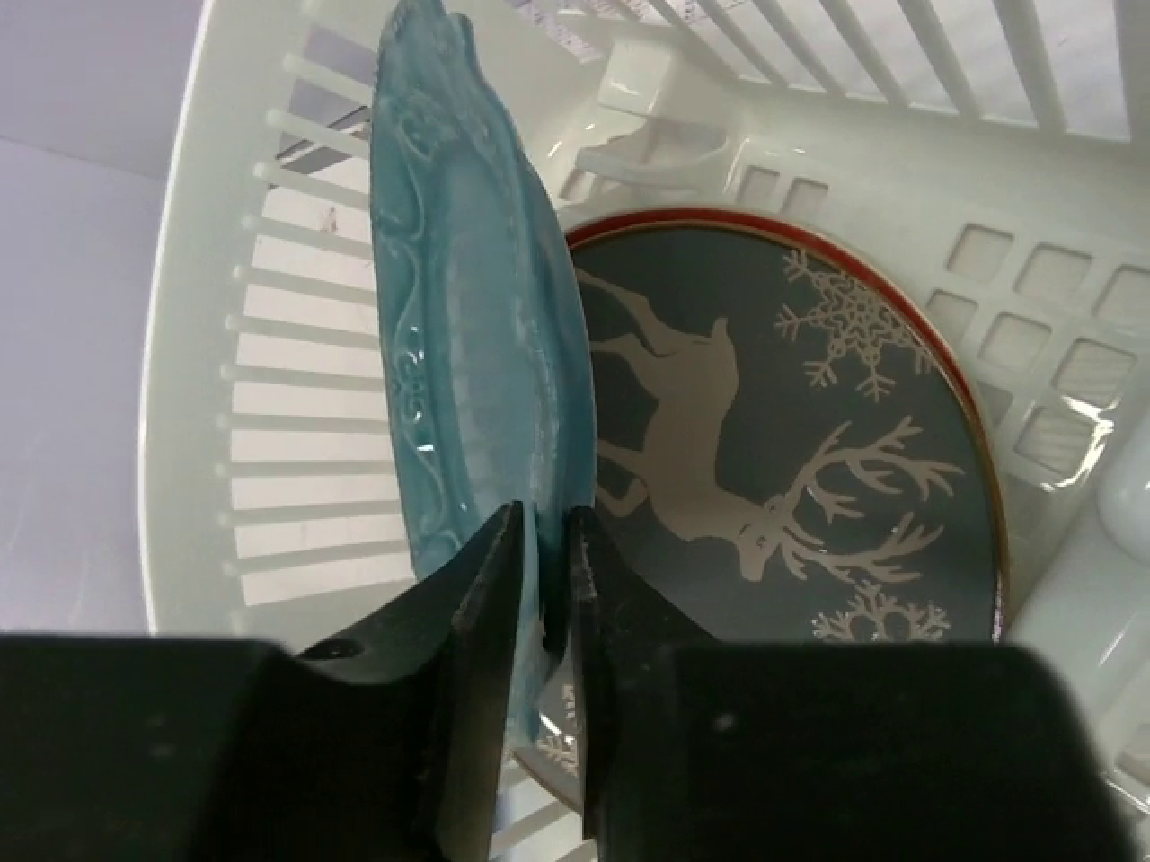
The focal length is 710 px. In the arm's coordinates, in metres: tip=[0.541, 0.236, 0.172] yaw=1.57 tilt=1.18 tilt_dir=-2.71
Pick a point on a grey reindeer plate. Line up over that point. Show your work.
Grey reindeer plate: at (796, 480)
Spot straight below the gripper: (558, 520)
Error right in the image ≈ -0.001 m
Error up in the image ≈ 0.013 m
Image right, in the arm's axes = (cos(yaw), sin(yaw)) = (cos(1.57), sin(1.57)) = (0.001, 1.000)
Image up, in the arm's axes = (-sin(yaw), cos(yaw)) = (-1.000, 0.001)
Move = error right × image right + error up × image up = -0.001 × (0.001, 1.000) + 0.013 × (-1.000, 0.001) = (-0.013, -0.001) m
Target = tip + move = (0.541, 0.236) + (-0.013, -0.001) = (0.528, 0.235) m
Distance to move = √((-0.013)² + (-0.001)²) = 0.013 m
Already lined up (within 0.02 m)? 0.013 < 0.02, so yes
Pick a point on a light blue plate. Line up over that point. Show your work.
Light blue plate: at (480, 313)
Spot straight below the gripper: (558, 520)
Error right in the image ≈ -0.050 m
Error up in the image ≈ 0.059 m
Image right, in the arm's axes = (cos(yaw), sin(yaw)) = (cos(1.57), sin(1.57)) = (0.001, 1.000)
Image up, in the arm's axes = (-sin(yaw), cos(yaw)) = (-1.000, 0.001)
Move = error right × image right + error up × image up = -0.050 × (0.001, 1.000) + 0.059 × (-1.000, 0.001) = (-0.059, -0.050) m
Target = tip + move = (0.541, 0.236) + (-0.059, -0.050) = (0.482, 0.186) m
Distance to move = √((-0.059)² + (-0.050)²) = 0.077 m
Already lined up (within 0.02 m)? 0.077 ≥ 0.02, so no
